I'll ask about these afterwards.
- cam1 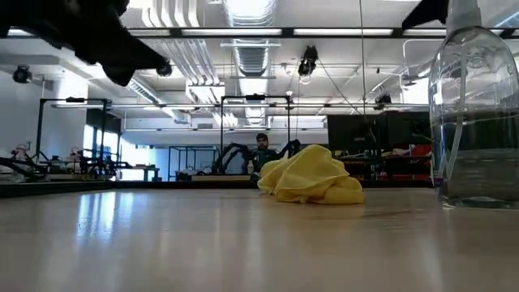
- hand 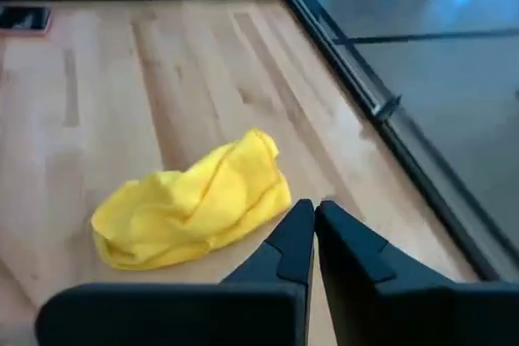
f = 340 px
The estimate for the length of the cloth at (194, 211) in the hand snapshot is 22 cm.
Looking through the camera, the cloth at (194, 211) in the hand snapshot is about 35 cm away.
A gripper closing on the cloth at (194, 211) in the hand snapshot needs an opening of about 10 cm.
